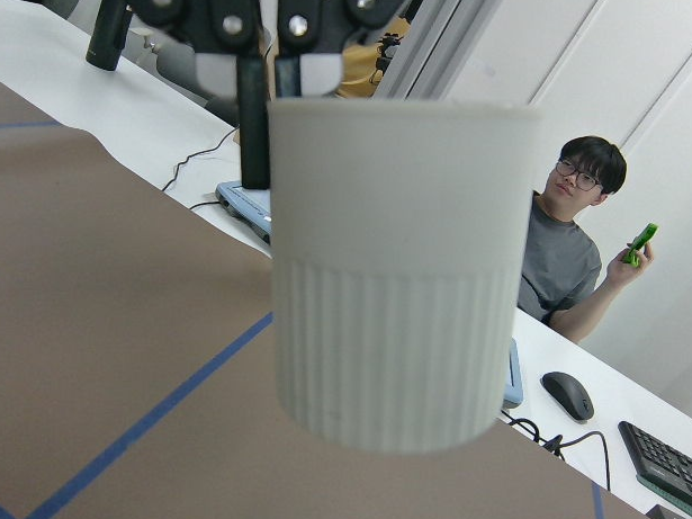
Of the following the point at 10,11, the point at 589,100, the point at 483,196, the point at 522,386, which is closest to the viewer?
the point at 483,196

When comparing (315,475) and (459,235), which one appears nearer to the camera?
(459,235)

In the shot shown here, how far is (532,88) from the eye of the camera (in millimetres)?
2227

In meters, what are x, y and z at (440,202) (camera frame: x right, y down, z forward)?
(0.028, -0.017, 0.152)

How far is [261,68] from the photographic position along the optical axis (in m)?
0.211

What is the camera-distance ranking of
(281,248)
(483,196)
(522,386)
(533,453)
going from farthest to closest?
(522,386), (533,453), (281,248), (483,196)

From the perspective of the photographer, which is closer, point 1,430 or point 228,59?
point 228,59

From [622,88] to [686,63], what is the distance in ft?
0.781

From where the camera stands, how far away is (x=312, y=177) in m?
0.160

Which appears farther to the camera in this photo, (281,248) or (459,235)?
(281,248)

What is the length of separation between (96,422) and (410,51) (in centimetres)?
41.6

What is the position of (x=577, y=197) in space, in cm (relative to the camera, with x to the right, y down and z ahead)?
(67.4, -18.0, 151.1)

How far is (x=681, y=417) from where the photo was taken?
3.898 feet

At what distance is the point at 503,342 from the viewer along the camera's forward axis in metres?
0.181

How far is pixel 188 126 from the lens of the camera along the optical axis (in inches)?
47.99

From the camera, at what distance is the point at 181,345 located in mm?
457

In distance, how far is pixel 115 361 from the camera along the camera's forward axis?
0.408 metres

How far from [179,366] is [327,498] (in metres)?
0.161

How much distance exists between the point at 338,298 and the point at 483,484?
40.8cm

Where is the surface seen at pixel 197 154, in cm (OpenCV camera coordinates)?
(-31.4, -22.1, 110.3)

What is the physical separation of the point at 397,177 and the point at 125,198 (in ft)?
1.777

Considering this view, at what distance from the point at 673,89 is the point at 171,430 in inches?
93.14

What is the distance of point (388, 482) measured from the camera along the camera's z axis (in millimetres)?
438
